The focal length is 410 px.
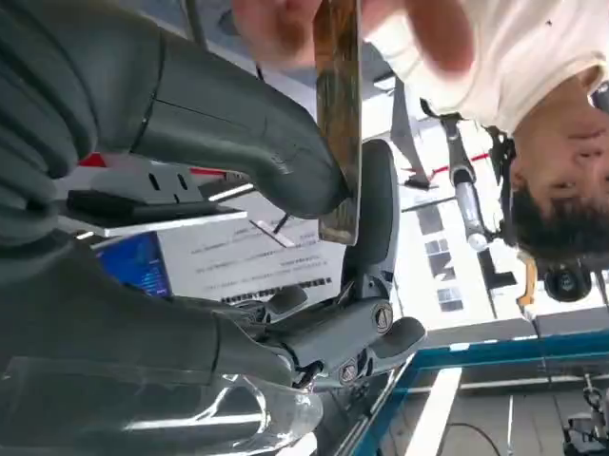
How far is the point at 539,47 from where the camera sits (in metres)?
0.579

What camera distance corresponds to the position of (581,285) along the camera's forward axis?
159.4 centimetres

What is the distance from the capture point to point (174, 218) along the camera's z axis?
108.5cm

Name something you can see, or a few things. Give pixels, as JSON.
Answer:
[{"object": "card", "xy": [340, 114]}]

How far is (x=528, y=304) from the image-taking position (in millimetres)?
1542

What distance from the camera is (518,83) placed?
0.613 m

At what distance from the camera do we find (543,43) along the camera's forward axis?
0.576 meters

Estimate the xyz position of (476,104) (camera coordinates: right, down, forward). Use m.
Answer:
(0.279, -0.202, 0.647)

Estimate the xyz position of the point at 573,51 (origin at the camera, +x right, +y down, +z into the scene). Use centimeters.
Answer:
(41.4, -27.3, 59.8)

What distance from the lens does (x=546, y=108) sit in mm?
619

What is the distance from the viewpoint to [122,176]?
1113mm
